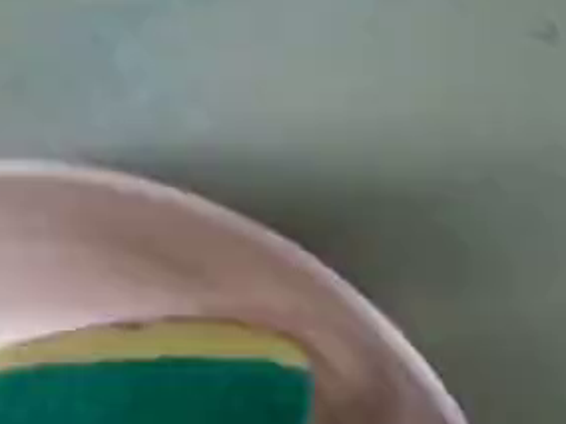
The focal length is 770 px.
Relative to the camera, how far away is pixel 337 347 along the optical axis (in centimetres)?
14.9

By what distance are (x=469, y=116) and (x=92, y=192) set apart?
0.254 feet

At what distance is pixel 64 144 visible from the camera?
15.5cm

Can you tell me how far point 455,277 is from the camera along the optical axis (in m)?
0.165

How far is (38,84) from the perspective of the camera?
15.4 cm

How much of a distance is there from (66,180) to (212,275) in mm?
34

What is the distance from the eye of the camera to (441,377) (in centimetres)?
16.6

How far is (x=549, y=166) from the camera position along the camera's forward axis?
0.543 feet

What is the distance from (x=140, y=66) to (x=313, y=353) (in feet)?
0.219

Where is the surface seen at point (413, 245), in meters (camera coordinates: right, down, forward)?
(0.027, 0.007, 0.164)

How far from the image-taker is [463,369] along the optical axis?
0.167 metres

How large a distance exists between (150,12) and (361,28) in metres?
0.042

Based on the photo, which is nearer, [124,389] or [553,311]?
[124,389]

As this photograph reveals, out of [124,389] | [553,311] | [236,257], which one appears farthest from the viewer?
[553,311]

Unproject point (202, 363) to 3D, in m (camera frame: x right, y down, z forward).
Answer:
(-0.013, 0.024, 0.120)

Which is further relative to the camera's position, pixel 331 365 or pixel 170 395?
pixel 331 365

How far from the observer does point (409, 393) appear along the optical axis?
0.145m

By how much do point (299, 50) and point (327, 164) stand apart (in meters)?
0.023

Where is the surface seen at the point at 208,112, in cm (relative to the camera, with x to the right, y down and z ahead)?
(-1.5, -2.0, 15.8)

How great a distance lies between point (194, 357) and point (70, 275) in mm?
45

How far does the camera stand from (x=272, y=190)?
16.0cm

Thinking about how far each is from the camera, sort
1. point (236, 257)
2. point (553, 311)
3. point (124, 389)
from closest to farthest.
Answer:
point (124, 389)
point (236, 257)
point (553, 311)

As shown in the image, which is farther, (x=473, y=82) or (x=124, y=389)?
(x=473, y=82)
